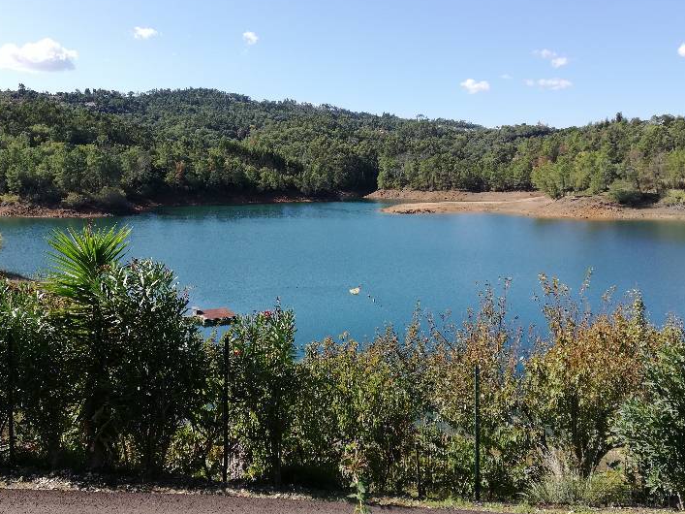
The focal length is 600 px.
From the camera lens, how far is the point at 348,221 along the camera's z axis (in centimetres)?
7364

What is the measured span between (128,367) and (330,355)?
155 inches

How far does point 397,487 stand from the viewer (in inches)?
345

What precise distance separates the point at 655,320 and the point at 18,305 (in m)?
25.9

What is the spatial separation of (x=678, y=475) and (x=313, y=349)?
5.69m

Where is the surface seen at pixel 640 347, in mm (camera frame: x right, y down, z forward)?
(4900, 1487, 10200)

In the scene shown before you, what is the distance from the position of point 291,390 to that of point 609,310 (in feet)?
68.1

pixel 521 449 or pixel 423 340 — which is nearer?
pixel 521 449

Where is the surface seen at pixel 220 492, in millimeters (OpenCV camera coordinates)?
(-1475, 2829, 7278)

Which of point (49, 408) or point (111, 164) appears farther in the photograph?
point (111, 164)

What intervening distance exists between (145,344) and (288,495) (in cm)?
254

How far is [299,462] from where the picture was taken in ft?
27.3

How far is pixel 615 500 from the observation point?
8.41 meters

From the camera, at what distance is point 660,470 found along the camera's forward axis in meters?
8.24

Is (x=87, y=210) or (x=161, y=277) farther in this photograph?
(x=87, y=210)

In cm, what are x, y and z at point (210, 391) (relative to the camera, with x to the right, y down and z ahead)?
(-174, 177, 793)

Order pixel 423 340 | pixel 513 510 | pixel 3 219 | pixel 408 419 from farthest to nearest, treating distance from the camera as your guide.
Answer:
pixel 3 219 > pixel 423 340 > pixel 408 419 > pixel 513 510

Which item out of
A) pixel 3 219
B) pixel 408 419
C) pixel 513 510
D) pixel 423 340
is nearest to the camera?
pixel 513 510

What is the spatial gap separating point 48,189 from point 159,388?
7471cm

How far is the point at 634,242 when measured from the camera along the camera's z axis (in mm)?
54392

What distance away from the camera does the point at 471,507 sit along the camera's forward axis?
24.6 ft

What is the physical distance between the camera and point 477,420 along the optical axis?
8.44 m

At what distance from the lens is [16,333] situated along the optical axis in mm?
7301
